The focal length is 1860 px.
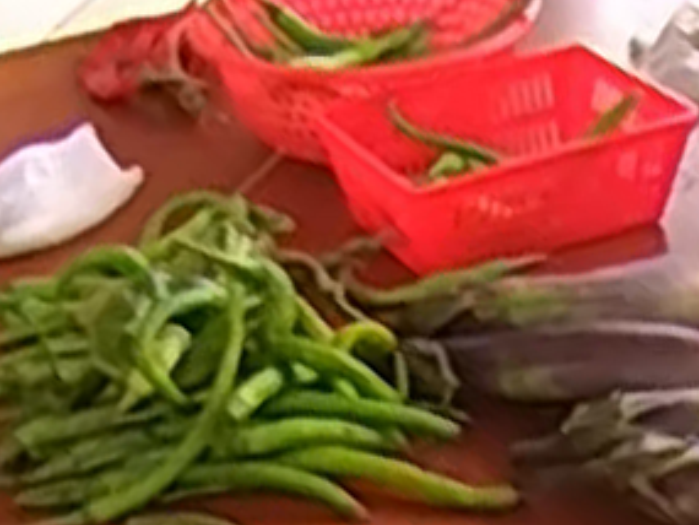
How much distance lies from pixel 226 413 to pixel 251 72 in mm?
280

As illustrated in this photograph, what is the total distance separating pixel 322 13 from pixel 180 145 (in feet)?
0.351

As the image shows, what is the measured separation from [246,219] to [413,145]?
103mm

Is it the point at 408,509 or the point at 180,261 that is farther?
the point at 180,261

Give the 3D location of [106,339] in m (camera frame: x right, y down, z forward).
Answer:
(-0.094, 0.030, 0.749)

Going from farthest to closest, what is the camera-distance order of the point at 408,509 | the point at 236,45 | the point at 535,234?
the point at 236,45 → the point at 535,234 → the point at 408,509

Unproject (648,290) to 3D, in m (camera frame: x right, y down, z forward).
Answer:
(0.124, 0.012, 0.765)

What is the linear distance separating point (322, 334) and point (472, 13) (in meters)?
0.329

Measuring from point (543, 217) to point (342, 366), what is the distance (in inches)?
6.65

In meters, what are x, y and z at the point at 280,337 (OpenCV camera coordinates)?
(-0.026, 0.029, 0.735)

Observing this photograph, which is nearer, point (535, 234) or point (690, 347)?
point (690, 347)

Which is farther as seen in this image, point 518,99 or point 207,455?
point 518,99

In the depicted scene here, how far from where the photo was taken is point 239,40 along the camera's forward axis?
98.9 centimetres

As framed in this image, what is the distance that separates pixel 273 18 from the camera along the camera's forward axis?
1012 millimetres

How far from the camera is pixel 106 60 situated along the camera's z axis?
109.6 cm

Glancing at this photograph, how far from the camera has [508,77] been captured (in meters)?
0.937

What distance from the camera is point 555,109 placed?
946 mm

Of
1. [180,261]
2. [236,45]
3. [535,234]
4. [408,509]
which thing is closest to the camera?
[408,509]

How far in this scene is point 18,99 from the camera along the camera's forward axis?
1.100m

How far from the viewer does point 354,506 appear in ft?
2.317

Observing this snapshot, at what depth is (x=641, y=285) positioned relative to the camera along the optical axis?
0.765 metres

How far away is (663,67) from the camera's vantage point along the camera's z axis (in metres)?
1.025

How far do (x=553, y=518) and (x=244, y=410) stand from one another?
0.124 m
